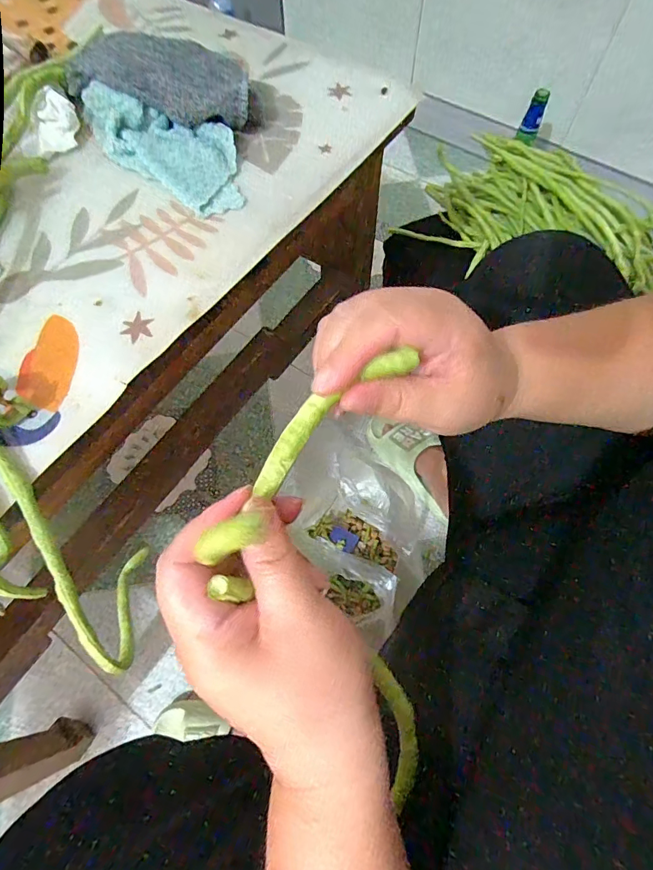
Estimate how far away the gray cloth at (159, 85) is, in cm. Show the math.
Opposite edges: (71, 60), (249, 108)
Actual size ≈ 14.2 cm
Size in the image = √((249 - 71)² + (108 - 60)²) = 184 px
Focal length ≈ 440 px
Distance from the camera = focal length · actual size / size in the image = 440 · 14.2 / 184 = 34.0 cm
